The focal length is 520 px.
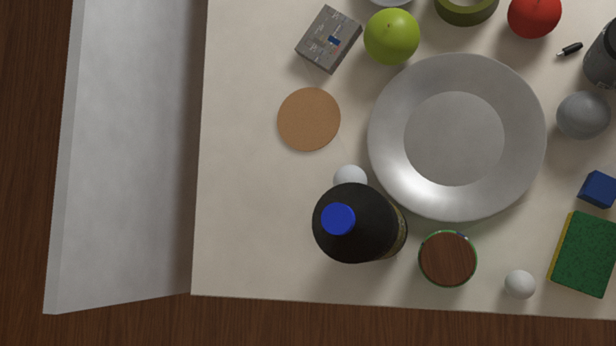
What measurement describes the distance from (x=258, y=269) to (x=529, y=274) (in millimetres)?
396

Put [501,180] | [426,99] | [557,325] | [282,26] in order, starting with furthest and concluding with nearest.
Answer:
[557,325]
[282,26]
[426,99]
[501,180]

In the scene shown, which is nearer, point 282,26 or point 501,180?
point 501,180

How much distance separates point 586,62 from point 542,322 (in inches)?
30.72

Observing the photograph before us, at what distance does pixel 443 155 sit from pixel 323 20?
0.284 m

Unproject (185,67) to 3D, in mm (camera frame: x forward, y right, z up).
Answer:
(990, -234, 201)

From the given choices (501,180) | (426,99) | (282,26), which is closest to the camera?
(501,180)

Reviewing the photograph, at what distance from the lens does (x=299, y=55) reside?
853 millimetres

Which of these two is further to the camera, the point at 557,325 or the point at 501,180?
the point at 557,325

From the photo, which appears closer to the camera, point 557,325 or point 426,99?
point 426,99

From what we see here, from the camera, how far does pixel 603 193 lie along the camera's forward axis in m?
0.678

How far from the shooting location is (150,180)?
2.862ft

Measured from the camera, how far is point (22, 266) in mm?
1673

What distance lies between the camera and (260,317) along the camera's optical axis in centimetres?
144.9

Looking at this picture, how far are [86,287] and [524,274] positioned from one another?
0.594 metres

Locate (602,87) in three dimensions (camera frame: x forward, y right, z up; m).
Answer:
(0.722, 0.409, 0.119)

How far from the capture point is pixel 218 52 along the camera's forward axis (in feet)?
2.933

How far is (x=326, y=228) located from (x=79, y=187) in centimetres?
39.2

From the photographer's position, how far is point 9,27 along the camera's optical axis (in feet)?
5.989

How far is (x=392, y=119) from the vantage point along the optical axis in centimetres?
78.9

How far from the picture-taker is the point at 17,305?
5.433 feet

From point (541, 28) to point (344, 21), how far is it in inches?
11.19

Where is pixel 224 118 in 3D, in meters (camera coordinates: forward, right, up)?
(0.873, -0.140, 0.092)
